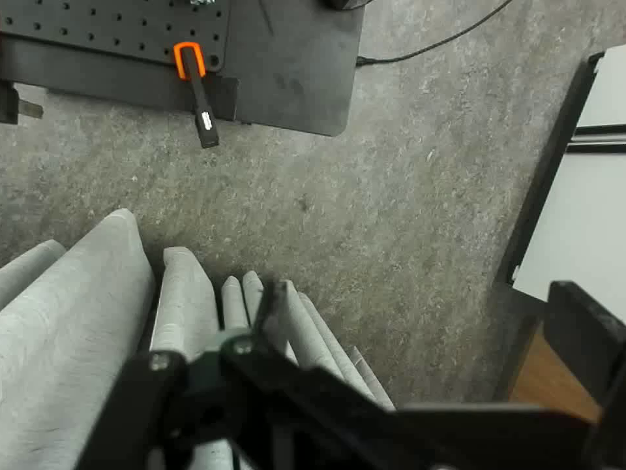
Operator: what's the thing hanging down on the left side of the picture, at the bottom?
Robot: pale grey draped fabric
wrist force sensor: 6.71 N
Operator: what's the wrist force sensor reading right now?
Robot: the wrist force sensor reads 6.71 N.
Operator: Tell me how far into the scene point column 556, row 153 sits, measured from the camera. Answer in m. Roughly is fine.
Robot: 1.7
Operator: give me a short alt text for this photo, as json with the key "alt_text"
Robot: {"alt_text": "view down past a dark table and pale draped fabric to a mottled grey floor"}
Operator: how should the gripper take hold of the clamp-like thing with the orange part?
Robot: gently, by its black handle
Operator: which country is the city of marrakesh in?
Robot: morocco
